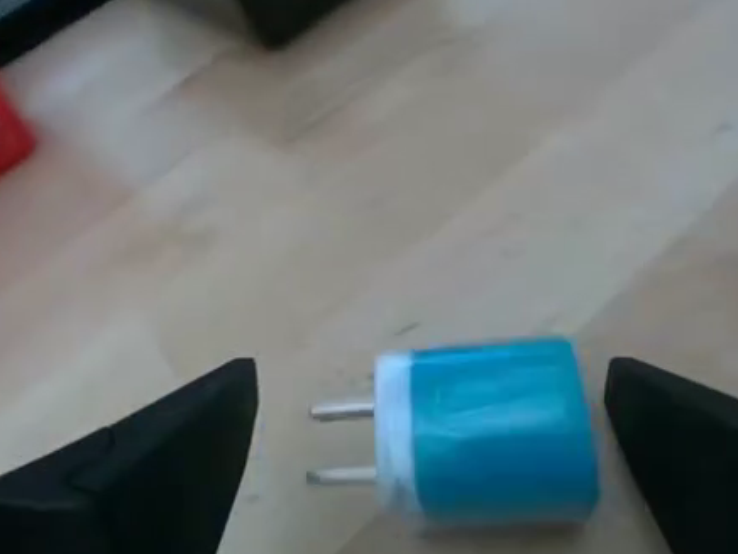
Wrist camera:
Q1. Of the blue plug @ <484, 431> and point <374, 238>, which sits deeper in the scene?
(1) the blue plug @ <484, 431>
(2) point <374, 238>
A1. 2

Q2. If you measured from the camera, would point <701, 124> or point <205, 524> be closer?
(1) point <205, 524>
(2) point <701, 124>
A2. 1

Q3. depth from camera for point <88, 448>
(1) 11.0 centimetres
(2) 6.9 centimetres
(3) 4.3 centimetres
A3. 2

Q4. What is the depth value of point <215, 193>?
(1) 18.4 centimetres
(2) 4.7 centimetres
(3) 9.3 centimetres
A4. 1

Q5. What is the distance between the camera and point <283, 107>?
(1) 41.2 centimetres
(2) 20.3 centimetres
A5. 2

Q6. Give me the range from the camera to point <429, 241>.
(1) 15.0 centimetres
(2) 7.3 centimetres
A6. 1

Q7. Calculate the distance from point <429, 241> to the blue plug @ <484, 431>.
(1) 7.2 centimetres
(2) 1.6 centimetres
(3) 2.7 centimetres
(4) 4.4 centimetres
A7. 1

